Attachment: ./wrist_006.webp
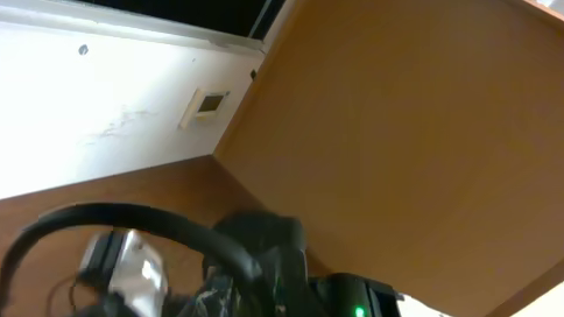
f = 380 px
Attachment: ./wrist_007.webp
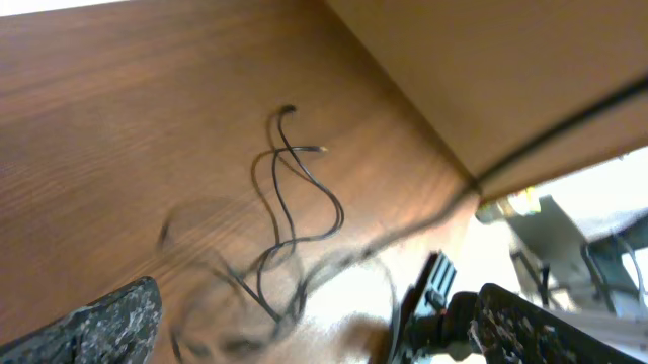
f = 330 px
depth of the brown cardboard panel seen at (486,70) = 31.6 inches.
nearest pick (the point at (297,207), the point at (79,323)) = The point at (79,323).
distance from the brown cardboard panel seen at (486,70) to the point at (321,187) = 20.7 inches.
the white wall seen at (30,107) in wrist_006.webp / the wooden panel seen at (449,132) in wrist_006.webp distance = 33.3 inches.
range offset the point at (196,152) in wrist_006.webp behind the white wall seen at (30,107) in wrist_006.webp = 21.2 inches.
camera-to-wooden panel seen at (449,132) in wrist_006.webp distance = 34.6 inches.
